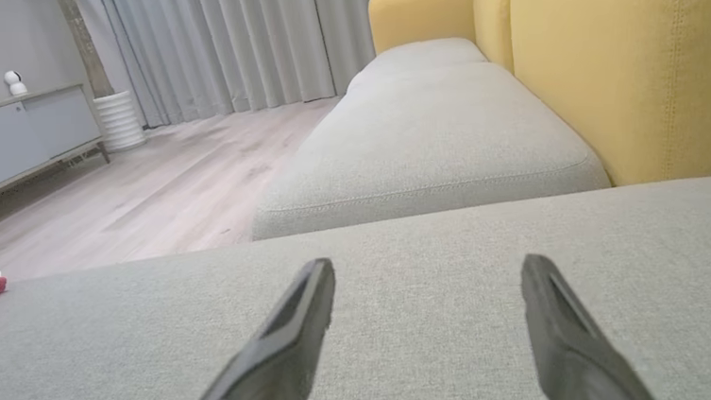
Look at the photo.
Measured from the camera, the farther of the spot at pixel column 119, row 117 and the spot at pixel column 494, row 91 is the spot at pixel column 119, row 117.
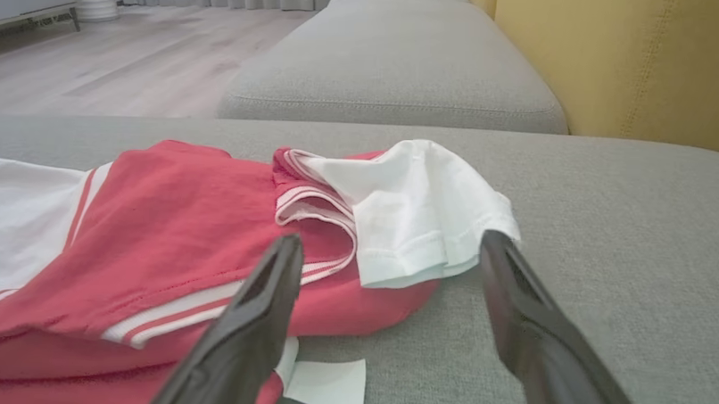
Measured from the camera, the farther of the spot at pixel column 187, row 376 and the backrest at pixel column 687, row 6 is the backrest at pixel column 687, row 6.
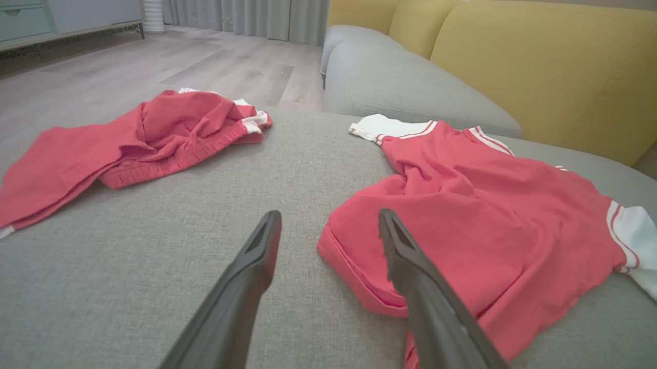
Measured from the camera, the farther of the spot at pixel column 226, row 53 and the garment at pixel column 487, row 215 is the spot at pixel column 226, row 53.
